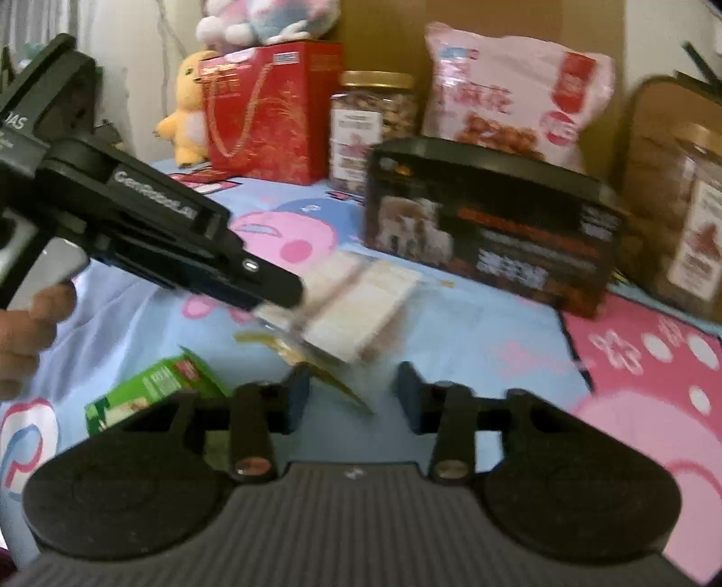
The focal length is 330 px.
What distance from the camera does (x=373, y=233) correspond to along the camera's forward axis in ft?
0.88

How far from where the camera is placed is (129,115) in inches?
22.52

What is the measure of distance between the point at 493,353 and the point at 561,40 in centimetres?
39.1

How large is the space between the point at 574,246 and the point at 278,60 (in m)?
0.38

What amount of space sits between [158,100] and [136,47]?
0.527 feet

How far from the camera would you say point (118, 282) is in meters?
0.23

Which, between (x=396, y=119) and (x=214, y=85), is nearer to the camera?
(x=396, y=119)

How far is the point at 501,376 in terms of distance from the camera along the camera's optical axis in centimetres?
16.2

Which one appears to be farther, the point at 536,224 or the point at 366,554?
the point at 536,224

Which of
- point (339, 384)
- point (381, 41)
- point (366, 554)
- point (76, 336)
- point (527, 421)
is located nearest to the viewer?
point (366, 554)

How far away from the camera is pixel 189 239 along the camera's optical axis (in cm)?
11.8

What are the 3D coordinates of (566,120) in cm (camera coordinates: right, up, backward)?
(23.1, 18.1, -27.2)

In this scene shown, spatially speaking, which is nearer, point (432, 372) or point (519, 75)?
point (432, 372)

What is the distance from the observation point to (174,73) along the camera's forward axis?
0.61 metres

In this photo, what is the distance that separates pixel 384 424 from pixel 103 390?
15.8cm

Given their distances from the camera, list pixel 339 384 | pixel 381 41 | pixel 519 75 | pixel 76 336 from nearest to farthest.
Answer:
pixel 339 384, pixel 76 336, pixel 519 75, pixel 381 41

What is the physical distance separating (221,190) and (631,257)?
50.5 centimetres

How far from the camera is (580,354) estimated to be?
169mm

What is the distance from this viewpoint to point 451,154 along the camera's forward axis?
287 millimetres

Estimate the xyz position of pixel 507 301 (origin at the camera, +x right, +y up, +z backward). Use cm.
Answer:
(10.8, -0.9, -21.6)

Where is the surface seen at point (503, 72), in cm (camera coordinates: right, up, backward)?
(16.9, 24.1, -29.1)

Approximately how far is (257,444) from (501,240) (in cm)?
20.3

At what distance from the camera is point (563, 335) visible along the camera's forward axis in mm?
185
